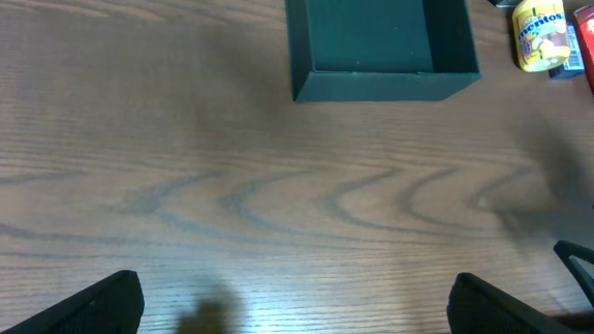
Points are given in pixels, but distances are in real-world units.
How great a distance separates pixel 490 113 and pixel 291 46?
287 millimetres

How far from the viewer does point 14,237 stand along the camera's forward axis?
32.7 centimetres

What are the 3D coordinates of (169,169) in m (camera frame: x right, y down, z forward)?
(-0.141, 0.002, 0.368)

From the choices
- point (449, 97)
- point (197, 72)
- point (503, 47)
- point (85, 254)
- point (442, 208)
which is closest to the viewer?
point (85, 254)

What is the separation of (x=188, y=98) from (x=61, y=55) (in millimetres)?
145

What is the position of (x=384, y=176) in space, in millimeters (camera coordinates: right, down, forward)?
(109, 12, 417)

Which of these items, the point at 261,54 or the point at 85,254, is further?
the point at 261,54

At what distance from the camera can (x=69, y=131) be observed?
1.163ft

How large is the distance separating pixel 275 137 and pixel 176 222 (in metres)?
0.147

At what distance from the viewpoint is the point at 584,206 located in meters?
0.469

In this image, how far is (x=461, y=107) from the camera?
45.6cm

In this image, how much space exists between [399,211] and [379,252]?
5.7 centimetres

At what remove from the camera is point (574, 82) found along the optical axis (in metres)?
0.504

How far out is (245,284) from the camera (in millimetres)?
363

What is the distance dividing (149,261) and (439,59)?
42.9 cm

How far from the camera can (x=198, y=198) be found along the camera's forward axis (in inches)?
14.54

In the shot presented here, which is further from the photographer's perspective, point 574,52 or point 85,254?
point 574,52

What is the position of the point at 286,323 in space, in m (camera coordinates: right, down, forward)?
(-0.011, 0.171, 0.365)

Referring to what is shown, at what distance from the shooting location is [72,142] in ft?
1.160

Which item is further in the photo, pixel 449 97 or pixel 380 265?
pixel 449 97

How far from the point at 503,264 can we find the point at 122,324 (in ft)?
1.546

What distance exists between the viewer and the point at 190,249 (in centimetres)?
35.8

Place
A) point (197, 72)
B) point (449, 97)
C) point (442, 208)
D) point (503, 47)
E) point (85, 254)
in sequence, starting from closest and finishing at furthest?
point (85, 254), point (197, 72), point (442, 208), point (449, 97), point (503, 47)
